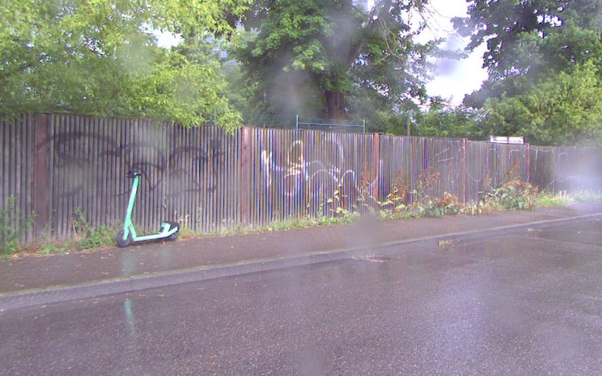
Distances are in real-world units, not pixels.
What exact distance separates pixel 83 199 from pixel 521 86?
3117 centimetres

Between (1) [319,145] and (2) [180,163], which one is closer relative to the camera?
(2) [180,163]

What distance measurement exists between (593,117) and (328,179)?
67.5 ft

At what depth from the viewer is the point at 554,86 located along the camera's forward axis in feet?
92.1

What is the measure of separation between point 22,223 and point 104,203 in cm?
135

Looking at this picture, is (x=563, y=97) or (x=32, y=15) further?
(x=563, y=97)

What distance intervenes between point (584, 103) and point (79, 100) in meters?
29.6

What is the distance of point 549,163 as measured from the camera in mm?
19249

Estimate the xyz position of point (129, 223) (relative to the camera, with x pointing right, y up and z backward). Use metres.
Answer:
(-2.73, -0.55, -7.62)

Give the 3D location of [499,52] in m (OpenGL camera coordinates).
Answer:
(13.08, 8.72, -33.87)

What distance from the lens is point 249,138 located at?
10129 millimetres

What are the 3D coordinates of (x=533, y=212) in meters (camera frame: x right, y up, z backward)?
(6.10, -0.60, -13.88)

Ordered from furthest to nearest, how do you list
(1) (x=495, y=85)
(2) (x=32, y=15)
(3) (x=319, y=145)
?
(1) (x=495, y=85) → (3) (x=319, y=145) → (2) (x=32, y=15)

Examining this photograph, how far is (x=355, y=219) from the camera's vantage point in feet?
39.1

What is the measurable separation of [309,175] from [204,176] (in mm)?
2787

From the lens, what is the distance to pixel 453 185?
50.0 feet

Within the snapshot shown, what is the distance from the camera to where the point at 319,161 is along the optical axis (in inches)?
451

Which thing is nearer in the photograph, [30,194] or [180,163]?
[30,194]

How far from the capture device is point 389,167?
43.2 feet

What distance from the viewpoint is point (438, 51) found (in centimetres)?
2373

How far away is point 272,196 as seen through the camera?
10569 mm

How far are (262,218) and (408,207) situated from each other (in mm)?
4605

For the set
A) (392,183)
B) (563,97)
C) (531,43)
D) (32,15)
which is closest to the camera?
(32,15)
